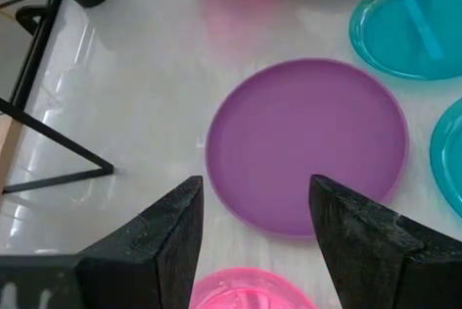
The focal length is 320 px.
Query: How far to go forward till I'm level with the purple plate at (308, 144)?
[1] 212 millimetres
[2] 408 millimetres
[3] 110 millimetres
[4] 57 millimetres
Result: 1
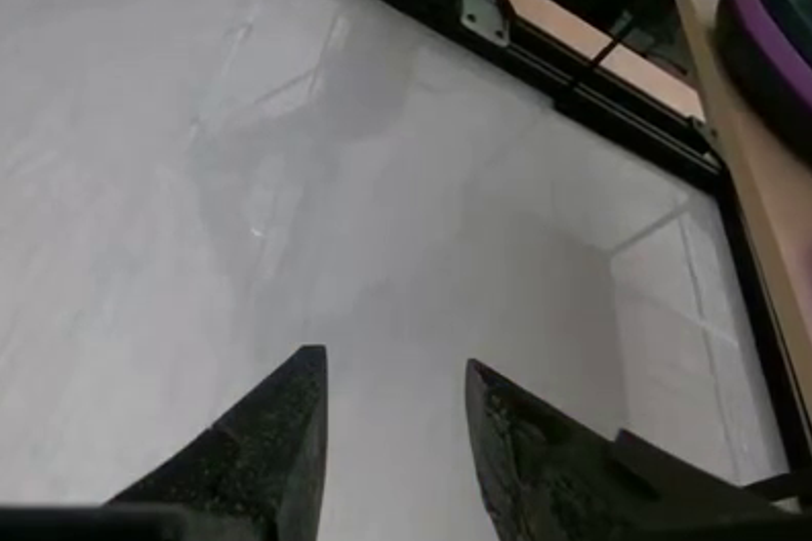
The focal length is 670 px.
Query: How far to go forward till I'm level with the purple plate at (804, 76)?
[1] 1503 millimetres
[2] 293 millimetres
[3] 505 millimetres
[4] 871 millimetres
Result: 2
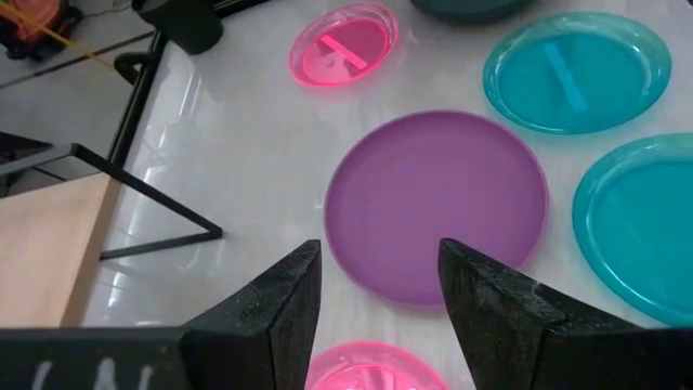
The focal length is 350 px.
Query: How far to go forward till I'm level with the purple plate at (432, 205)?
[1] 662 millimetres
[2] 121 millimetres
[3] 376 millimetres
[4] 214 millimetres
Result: 4
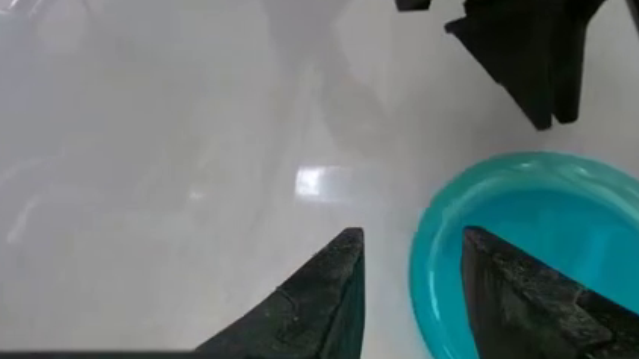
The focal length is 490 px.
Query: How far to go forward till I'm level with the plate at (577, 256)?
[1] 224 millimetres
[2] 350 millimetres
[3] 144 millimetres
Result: 3
